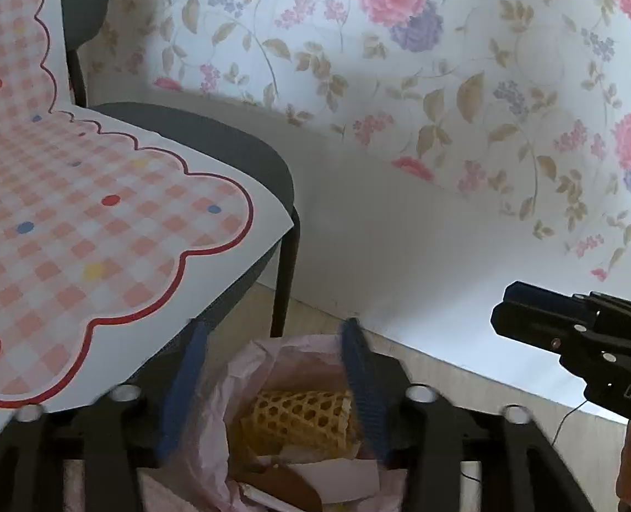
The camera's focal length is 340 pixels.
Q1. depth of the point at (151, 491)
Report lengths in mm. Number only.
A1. 202

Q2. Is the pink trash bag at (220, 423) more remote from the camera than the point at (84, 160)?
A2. Yes

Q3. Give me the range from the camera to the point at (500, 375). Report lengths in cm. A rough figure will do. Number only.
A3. 80

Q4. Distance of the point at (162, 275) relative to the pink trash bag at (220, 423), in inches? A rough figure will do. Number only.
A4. 8

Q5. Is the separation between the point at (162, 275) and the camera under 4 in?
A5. No

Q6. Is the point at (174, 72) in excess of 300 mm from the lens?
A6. Yes

